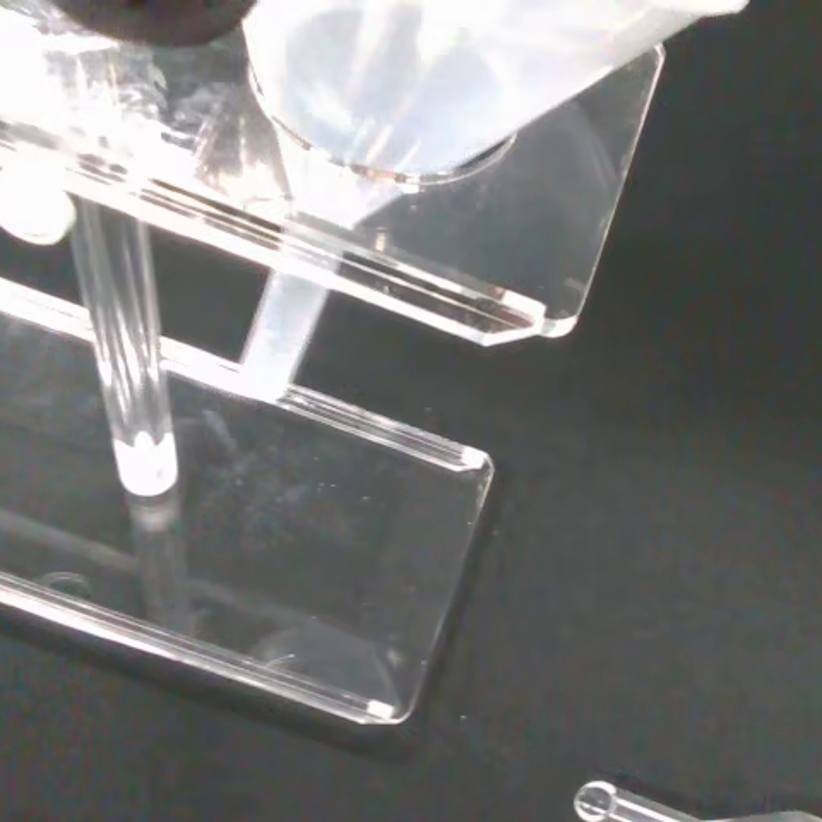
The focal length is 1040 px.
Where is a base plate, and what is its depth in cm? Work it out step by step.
Location: (297, 572)
Opposite edges: (142, 650), (239, 379)
Span in pixels = sqrt((239 - 142)**2 + (650 - 379)**2) = 288 px
Real span ~ 9.3 cm
Depth = focal length * real span / span in pixels = 1040 * 9.3 / 288 = 33.6 cm
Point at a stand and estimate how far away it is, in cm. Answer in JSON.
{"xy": [225, 521], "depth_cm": 32.1}
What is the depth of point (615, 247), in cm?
42.1
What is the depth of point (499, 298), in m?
0.159
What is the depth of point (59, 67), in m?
0.159
